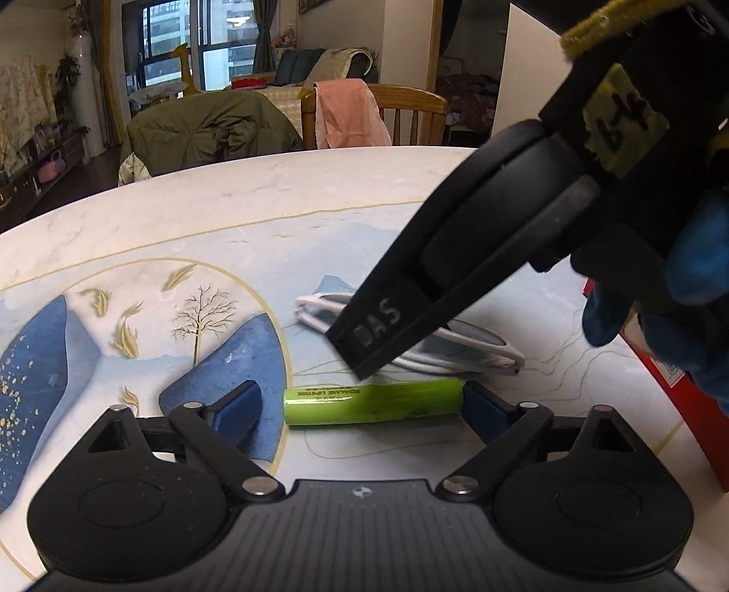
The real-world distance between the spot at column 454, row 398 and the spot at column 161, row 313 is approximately 0.183 m.
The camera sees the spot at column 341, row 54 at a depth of 1.599 m.
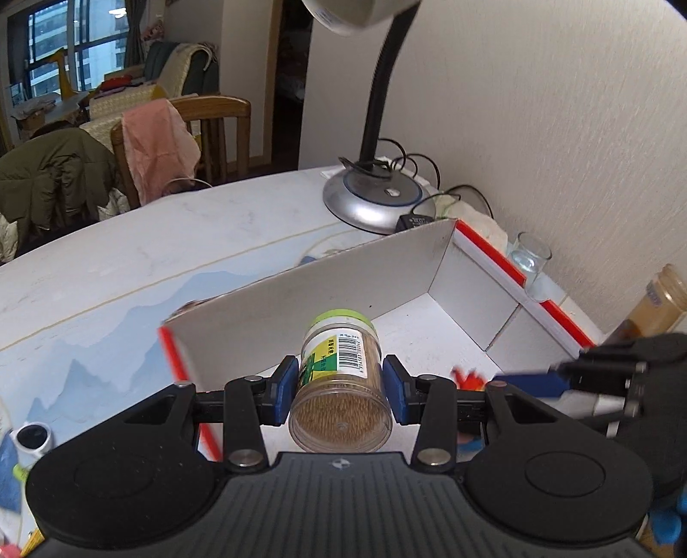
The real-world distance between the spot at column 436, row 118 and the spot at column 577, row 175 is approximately 0.314 m.
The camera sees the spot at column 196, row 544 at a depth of 0.034 m.
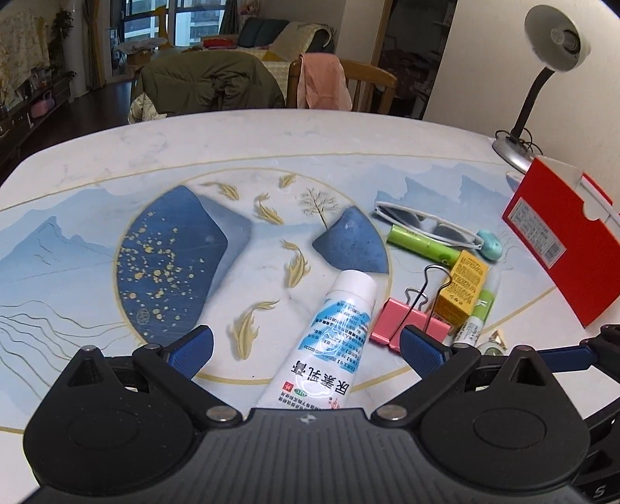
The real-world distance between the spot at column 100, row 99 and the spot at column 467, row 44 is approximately 3.902 m.
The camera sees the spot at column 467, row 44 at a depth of 0.766 m.
